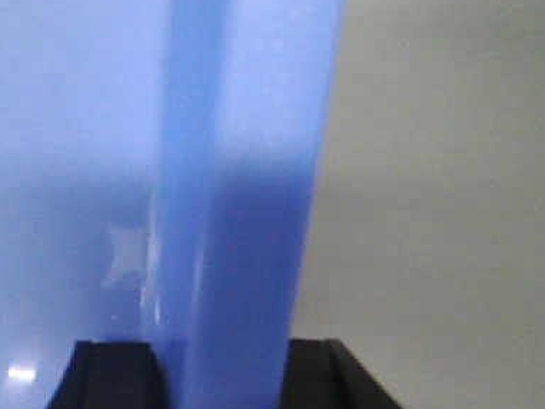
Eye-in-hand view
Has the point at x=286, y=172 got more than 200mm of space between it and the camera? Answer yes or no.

no

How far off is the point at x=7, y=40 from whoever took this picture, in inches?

around 5.8in

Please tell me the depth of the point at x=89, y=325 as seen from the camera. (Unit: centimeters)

around 17.0cm

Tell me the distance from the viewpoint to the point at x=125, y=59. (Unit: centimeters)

around 15.1cm

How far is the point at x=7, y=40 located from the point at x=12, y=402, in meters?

around 0.088m

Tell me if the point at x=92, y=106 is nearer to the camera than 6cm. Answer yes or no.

no

